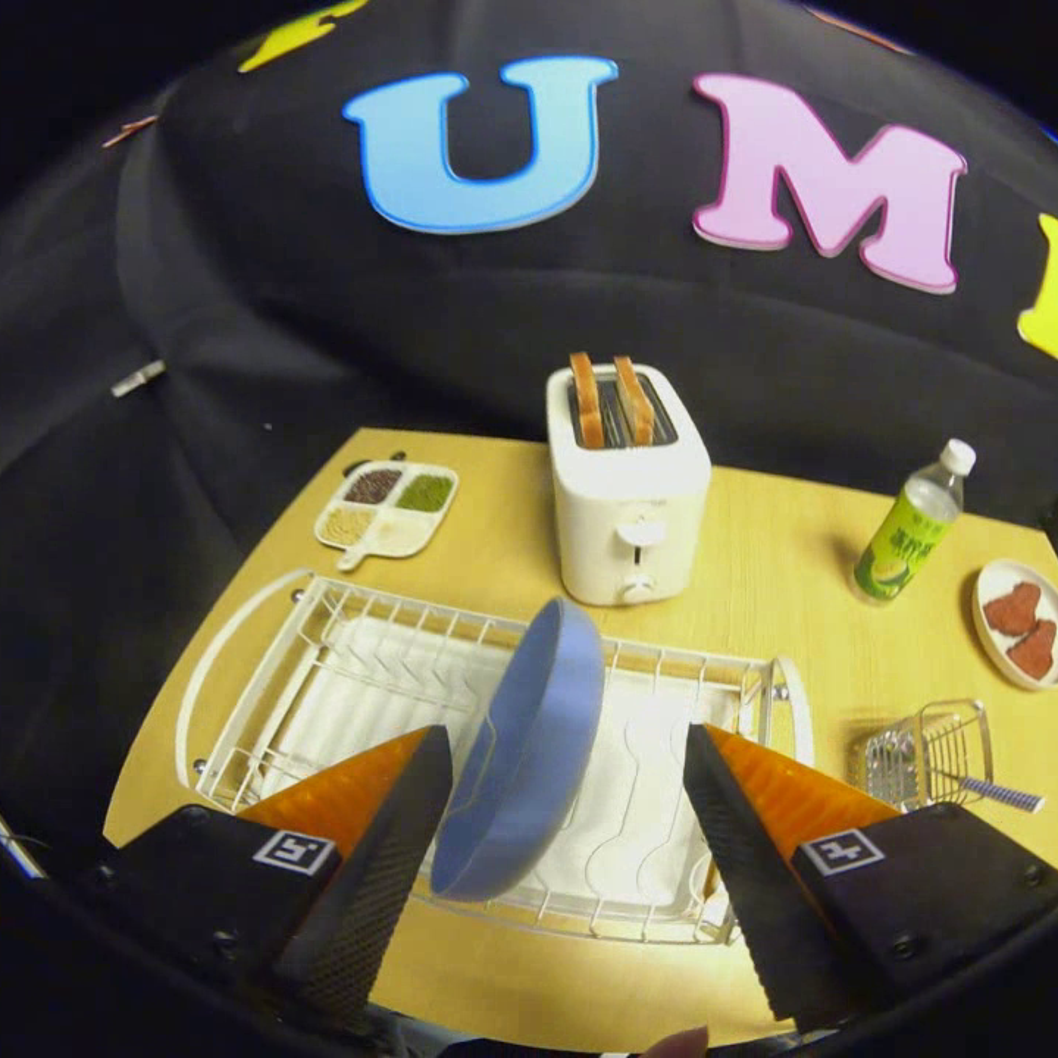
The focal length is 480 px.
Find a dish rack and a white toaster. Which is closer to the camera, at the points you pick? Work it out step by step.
Dish rack: pixel (385, 663), depth ≈ 37.8 cm
White toaster: pixel (628, 487), depth ≈ 33.1 cm
Compare the depths: 33.1 < 37.8
Answer: white toaster
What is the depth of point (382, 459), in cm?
60.2
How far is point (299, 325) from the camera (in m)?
0.548
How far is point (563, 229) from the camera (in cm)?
41.8
